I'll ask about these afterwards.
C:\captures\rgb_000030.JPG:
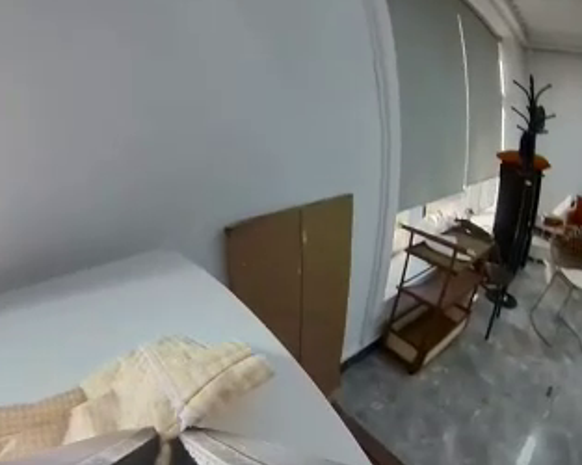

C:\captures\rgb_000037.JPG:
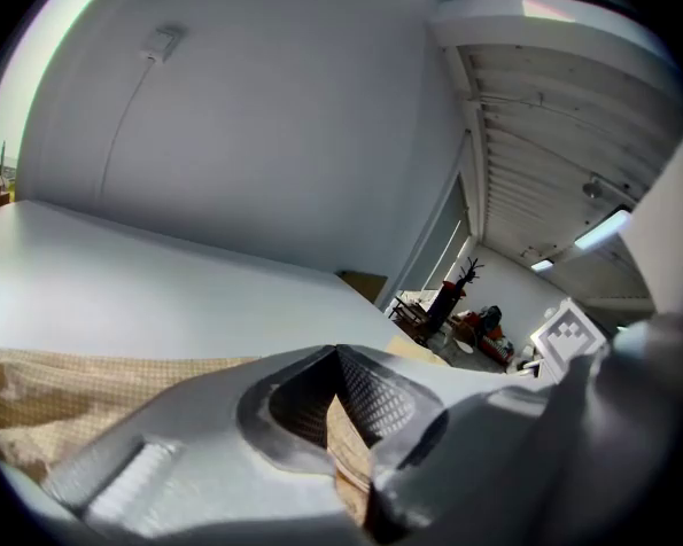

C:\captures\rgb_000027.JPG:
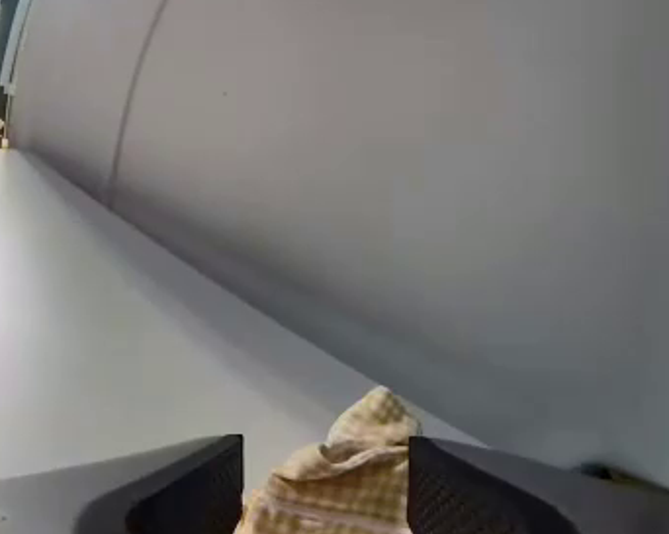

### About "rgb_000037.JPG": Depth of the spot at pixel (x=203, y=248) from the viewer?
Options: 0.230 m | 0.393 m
0.393 m

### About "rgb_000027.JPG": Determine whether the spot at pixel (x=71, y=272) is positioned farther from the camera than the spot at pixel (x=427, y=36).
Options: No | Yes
No

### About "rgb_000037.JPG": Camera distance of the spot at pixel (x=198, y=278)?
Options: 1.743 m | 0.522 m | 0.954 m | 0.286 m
0.286 m

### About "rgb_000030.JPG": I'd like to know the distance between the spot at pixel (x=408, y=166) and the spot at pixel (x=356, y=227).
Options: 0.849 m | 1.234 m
0.849 m

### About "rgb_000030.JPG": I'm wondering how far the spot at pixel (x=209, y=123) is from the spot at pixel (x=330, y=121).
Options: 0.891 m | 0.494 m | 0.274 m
0.494 m

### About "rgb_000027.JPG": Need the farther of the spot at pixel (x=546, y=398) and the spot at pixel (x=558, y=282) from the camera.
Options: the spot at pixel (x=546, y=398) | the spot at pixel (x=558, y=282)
the spot at pixel (x=546, y=398)

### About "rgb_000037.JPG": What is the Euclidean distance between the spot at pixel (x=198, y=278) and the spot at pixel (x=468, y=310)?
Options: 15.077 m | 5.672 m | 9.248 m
5.672 m

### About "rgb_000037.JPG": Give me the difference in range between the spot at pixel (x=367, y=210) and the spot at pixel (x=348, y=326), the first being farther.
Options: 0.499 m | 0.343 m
0.499 m

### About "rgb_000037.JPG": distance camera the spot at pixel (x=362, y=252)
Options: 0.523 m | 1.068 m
1.068 m

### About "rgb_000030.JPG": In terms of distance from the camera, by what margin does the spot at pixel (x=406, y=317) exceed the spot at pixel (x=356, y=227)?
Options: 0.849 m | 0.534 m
0.534 m

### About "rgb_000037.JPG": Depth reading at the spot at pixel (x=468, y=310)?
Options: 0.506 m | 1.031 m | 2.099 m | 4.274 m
4.274 m

